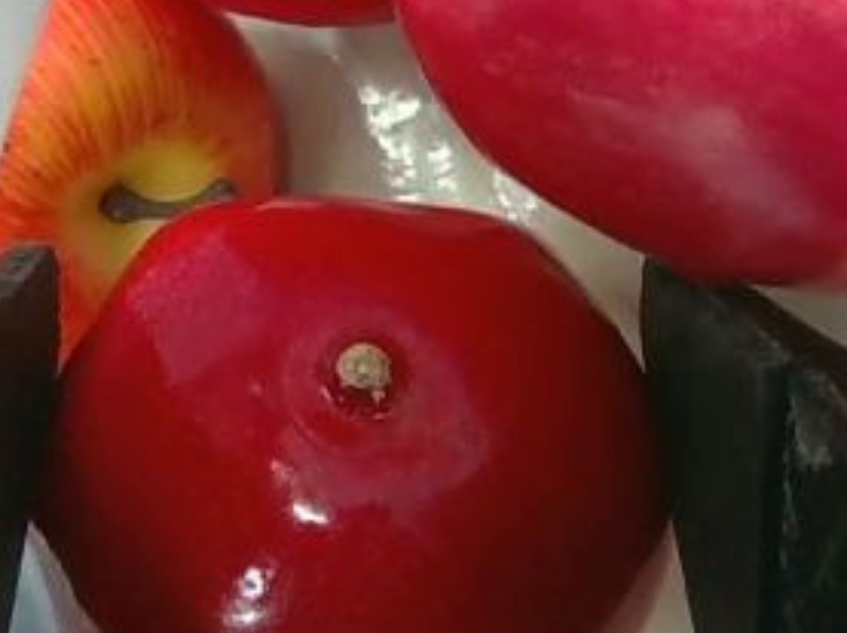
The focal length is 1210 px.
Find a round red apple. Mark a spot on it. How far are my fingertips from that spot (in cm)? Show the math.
Where the fingertips would meet: at (353, 272), depth ≈ 15.0 cm
Round red apple: at (353, 527), depth ≈ 10.9 cm
Ahead = object depth - fingertip depth = 10.9 - 15.0 = -4.1 cm
Right of the fingertips ≈ 0.0 cm
Down from the fingertips ≈ 1.9 cm
Straight-line distance = √(ahead² + right² + down²) = √((-4.1)² + 0.0² + 1.9²) = 4.5 cm
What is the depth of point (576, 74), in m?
0.109
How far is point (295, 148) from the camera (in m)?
0.213
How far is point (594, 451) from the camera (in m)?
0.119
